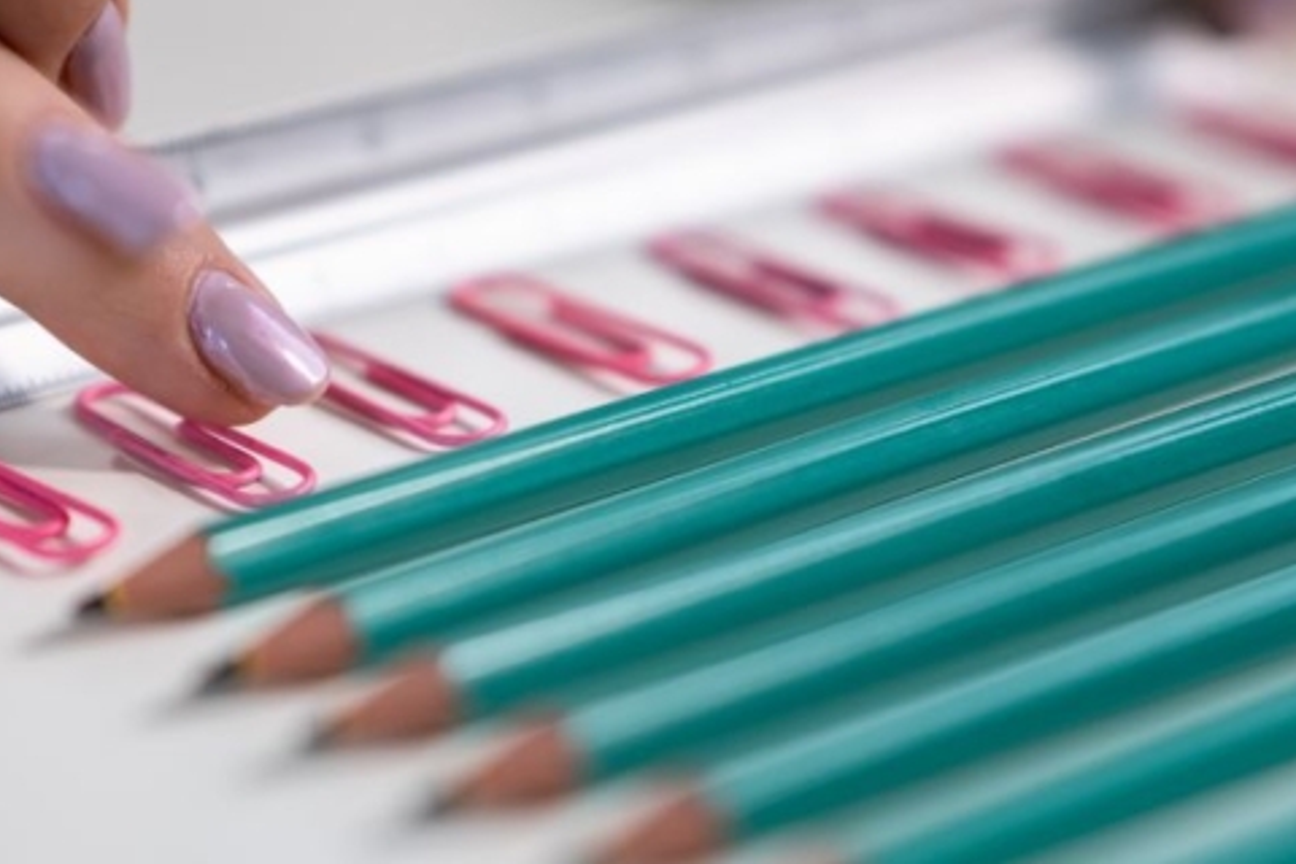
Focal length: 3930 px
the paper clip near <581, 330> how wide
0.6 centimetres.
